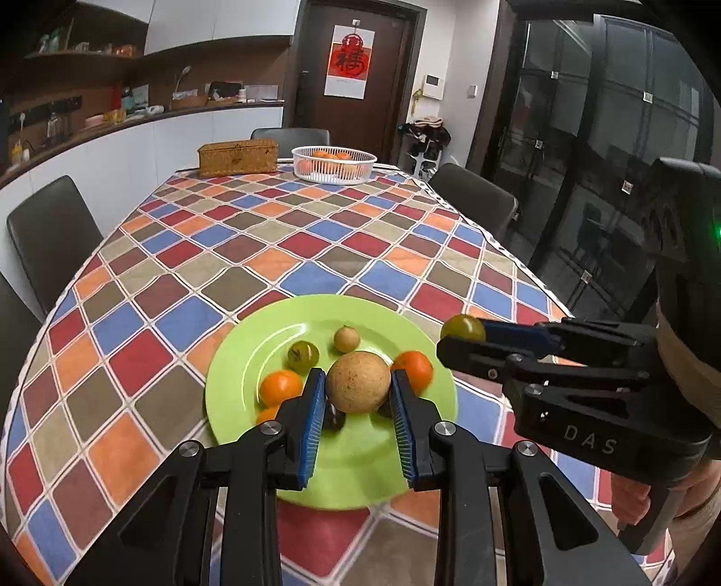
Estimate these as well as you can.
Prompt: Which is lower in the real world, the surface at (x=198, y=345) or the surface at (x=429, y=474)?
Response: the surface at (x=198, y=345)

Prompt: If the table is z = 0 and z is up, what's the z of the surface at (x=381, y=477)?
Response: about 0.6 in

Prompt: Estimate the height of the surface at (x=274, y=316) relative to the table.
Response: about 0.7 in

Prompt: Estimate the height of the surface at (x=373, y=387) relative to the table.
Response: about 4.9 in

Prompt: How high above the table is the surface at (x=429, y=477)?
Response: about 5.6 in

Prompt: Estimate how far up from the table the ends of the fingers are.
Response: about 4.1 in

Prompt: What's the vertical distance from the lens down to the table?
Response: about 8.5 in

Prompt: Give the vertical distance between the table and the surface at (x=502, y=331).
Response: about 4.8 in

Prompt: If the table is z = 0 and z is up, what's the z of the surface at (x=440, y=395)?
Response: about 0.7 in

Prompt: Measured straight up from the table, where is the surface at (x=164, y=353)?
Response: about 0.0 in

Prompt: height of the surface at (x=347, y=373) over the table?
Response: about 5.0 in

